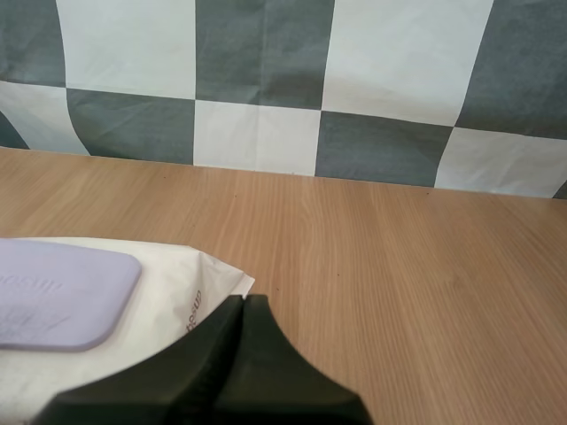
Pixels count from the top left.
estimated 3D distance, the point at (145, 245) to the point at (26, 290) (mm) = 66
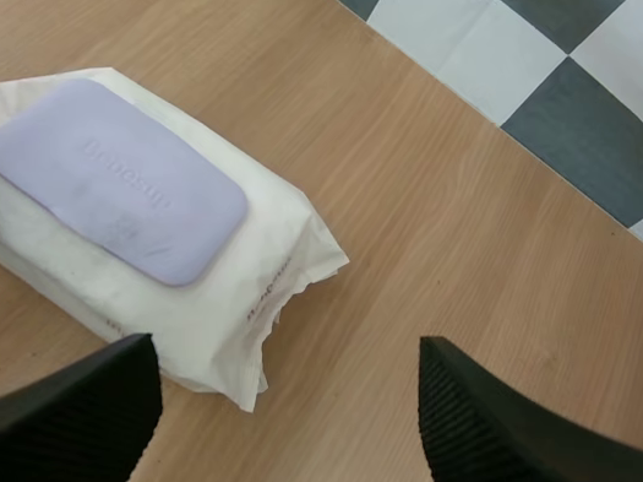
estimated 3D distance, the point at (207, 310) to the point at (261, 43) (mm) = 246
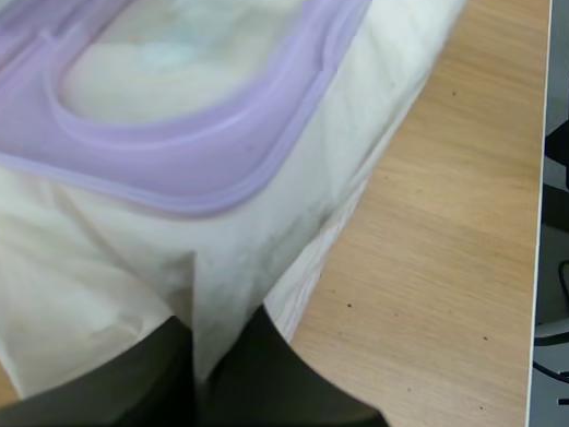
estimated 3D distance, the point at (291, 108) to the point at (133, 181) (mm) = 75
